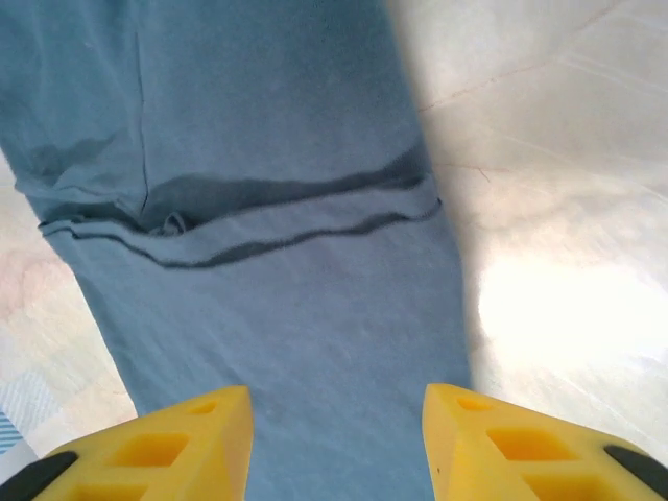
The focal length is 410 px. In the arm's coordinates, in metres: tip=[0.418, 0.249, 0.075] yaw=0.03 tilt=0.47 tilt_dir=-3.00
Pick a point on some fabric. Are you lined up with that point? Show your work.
Fabric: pixel (219, 161)
Spot straight below the gripper: (411, 281)
Offset right in the picture ≈ -0.072 m
Offset up in the picture ≈ 0.033 m
Picture right, in the arm's axes = (cos(yaw), sin(yaw)) = (cos(0.03), sin(0.03)) = (1.000, 0.030)
Picture up, in the arm's axes = (-sin(yaw), cos(yaw)) = (-0.030, 1.000)
Move = offset right × picture right + offset up × picture up = -0.072 × (1.000, 0.030) + 0.033 × (-0.030, 1.000) = (-0.073, 0.031) m
Target = tip + move = (0.418, 0.249) + (-0.073, 0.031) = (0.345, 0.280) m
Length of the move = √((-0.073)² + 0.031²) = 0.079 m
Lined up (within 0.02 m)? 0.079 ≥ 0.02, so no
